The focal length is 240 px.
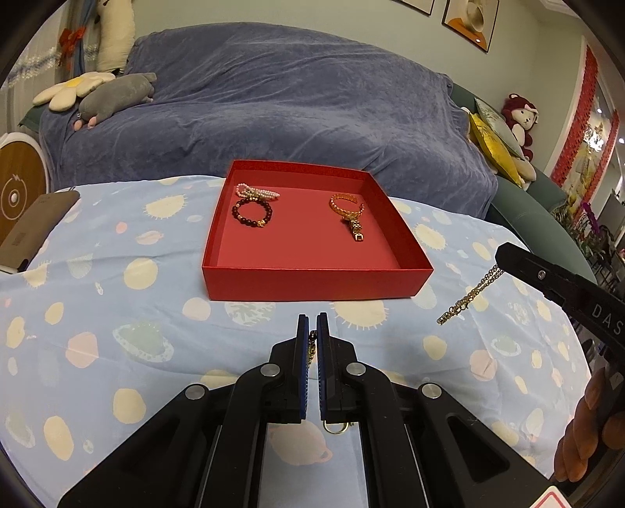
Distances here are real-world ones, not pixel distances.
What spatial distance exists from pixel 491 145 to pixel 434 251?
1.239 m

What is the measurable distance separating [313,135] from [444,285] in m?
0.673

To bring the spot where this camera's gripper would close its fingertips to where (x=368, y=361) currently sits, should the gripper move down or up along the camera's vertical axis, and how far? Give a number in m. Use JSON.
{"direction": "down", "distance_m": 0.061}

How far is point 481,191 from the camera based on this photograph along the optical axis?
955 mm

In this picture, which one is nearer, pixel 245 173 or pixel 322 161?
pixel 245 173

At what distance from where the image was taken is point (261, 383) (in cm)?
7.1

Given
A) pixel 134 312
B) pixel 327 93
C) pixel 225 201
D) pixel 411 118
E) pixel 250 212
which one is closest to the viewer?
pixel 134 312

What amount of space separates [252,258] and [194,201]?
0.152 meters

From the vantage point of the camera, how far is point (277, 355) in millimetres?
93

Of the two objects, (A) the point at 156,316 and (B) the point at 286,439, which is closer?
(B) the point at 286,439

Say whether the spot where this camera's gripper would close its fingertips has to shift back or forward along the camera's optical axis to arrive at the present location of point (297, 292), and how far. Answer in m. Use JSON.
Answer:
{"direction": "forward", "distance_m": 0.109}

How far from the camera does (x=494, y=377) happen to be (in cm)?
21.5

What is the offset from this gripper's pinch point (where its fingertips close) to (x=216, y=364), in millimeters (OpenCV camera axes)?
(-82, 52, 50)

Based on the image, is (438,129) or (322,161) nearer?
(322,161)

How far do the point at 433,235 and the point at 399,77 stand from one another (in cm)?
126.2

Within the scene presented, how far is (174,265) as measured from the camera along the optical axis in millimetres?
246

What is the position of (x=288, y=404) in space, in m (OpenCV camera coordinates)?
(-0.008, 0.045, 0.067)

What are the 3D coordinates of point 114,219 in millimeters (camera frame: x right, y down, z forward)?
(-304, -66, 271)

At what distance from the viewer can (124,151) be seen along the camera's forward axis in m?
0.616

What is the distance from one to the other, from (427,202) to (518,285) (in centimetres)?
64.3

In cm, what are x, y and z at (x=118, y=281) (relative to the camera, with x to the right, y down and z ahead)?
(-22.3, 2.2, 21.0)

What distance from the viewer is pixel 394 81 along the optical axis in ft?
3.451

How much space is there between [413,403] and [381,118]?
1234 millimetres

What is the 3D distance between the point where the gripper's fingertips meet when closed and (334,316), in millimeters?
122

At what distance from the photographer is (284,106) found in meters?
0.876

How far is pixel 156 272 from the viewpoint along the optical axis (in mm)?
234

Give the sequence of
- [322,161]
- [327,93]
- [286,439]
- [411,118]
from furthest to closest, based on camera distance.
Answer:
[411,118] > [327,93] > [322,161] > [286,439]
